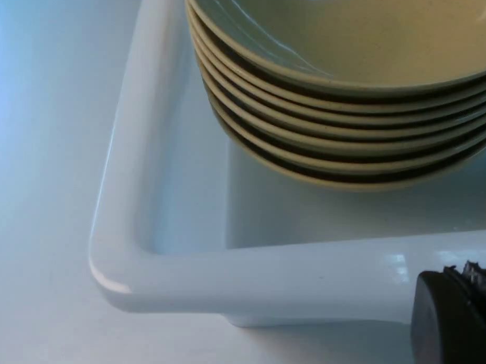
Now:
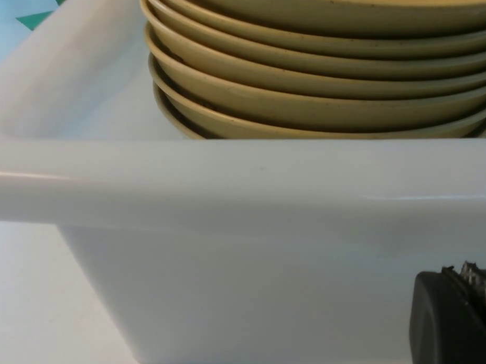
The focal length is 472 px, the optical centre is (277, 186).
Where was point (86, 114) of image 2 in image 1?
[175, 176]
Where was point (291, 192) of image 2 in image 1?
[345, 294]
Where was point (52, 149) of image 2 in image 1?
[181, 266]
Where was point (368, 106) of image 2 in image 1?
[397, 146]
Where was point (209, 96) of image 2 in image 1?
[264, 133]
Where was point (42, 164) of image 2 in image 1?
[179, 281]
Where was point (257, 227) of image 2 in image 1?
[323, 312]
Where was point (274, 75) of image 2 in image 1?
[319, 129]
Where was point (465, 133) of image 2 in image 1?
[484, 138]
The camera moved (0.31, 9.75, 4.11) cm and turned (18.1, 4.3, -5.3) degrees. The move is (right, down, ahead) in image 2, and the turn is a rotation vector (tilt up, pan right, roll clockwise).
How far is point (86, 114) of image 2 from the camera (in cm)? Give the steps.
Match in image 1: (175, 176)
Lens distortion: small
Corrected for the turn = (175, 176) rotated by (-18.1, -4.3, 5.3) degrees = (126, 318)
Disparity in y = 318 - 114 = 204 px
Pixels from centre = 318 - 186 = 132 px
Depth = (focal length * move down - pixels from centre * move ahead) / disparity = (472 * 9.75 - 132 * 4.11) / 204 = (4602 - 542.52) / 204 = 4059.48 / 204 = 19.9 cm
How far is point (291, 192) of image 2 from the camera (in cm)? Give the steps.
Match in image 1: (345, 294)
Lens distortion: small
Corrected for the turn = (345, 294) rotated by (-18.1, -4.3, 5.3) degrees = (297, 473)
Disparity in y = 473 - 192 = 281 px
Pixels from centre = 473 - 186 = 287 px
Depth = (focal length * move down - pixels from centre * move ahead) / disparity = (472 * 9.75 - 287 * 4.11) / 281 = (4602 - 1179.57) / 281 = 3422.43 / 281 = 12.2 cm
